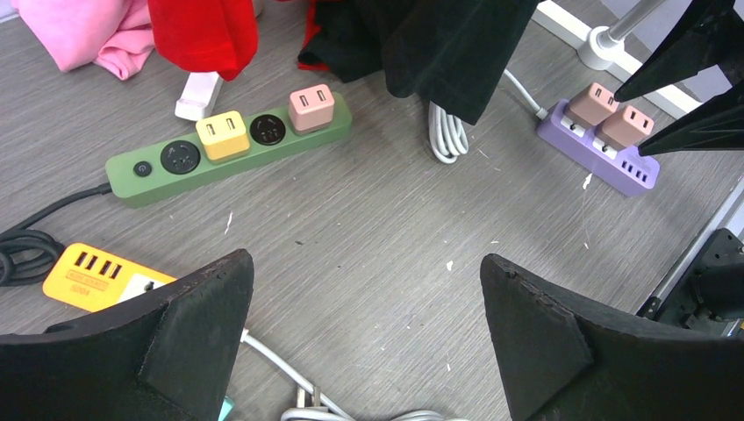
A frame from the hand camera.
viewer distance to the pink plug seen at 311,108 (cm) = 35.9
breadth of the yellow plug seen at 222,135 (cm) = 4.1
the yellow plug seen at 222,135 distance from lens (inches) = 13.2
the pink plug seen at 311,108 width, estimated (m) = 0.045
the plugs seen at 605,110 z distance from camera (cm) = 44.5
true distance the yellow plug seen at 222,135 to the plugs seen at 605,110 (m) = 0.427
